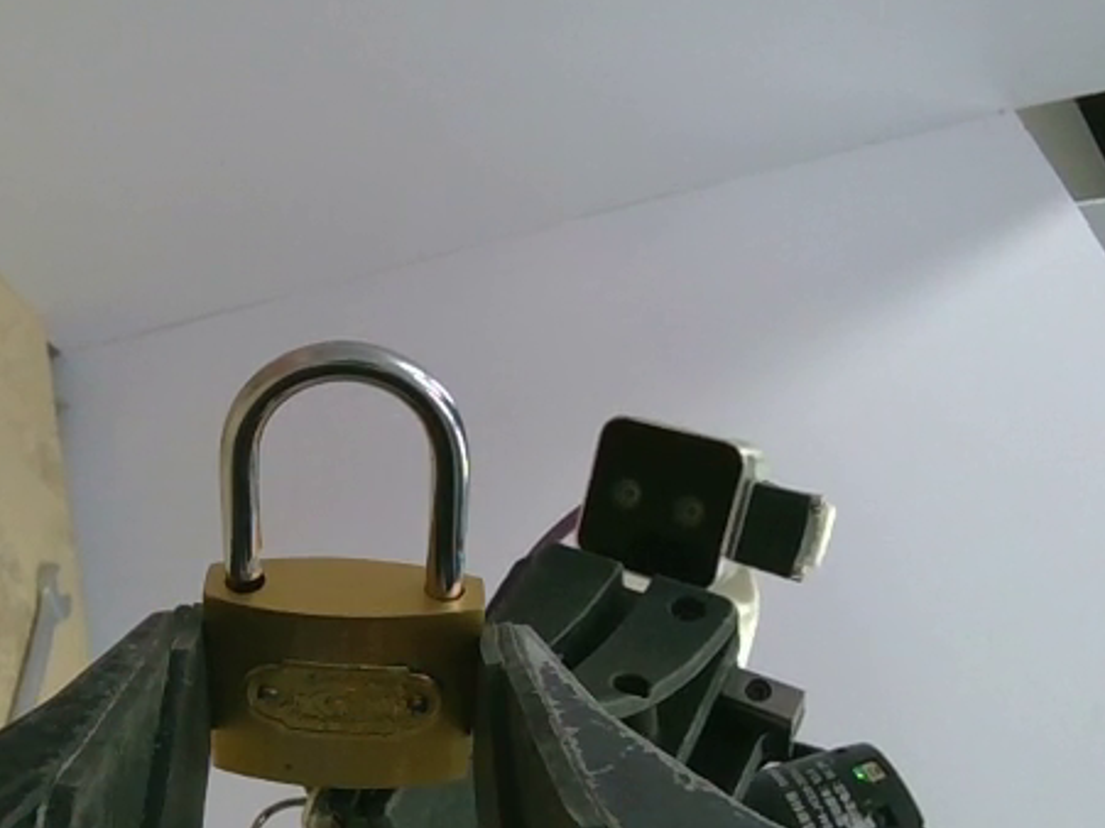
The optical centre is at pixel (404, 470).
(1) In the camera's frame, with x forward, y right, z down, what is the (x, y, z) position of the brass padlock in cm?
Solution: [13.0, -0.8, 2.0]
